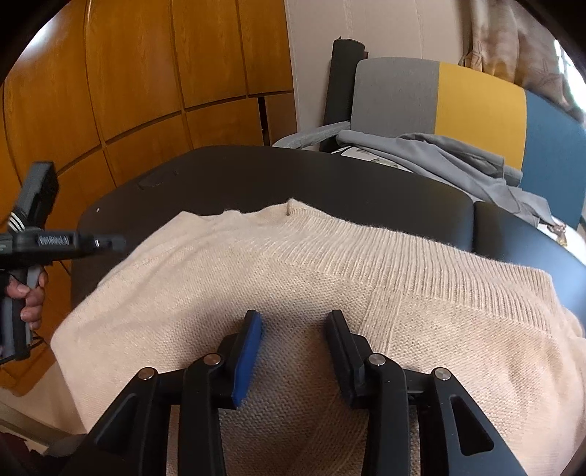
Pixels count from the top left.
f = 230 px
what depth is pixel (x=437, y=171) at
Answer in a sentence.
The depth is 20.4 inches.

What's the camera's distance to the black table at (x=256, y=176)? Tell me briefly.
About 15.1 inches from the camera.

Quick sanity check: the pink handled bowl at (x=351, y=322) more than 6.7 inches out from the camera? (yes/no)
I can't find the pink handled bowl in this picture.

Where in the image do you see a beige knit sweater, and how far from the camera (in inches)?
(x=330, y=264), 5.7 inches

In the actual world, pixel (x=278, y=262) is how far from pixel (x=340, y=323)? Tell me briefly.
Close to 2.6 inches.

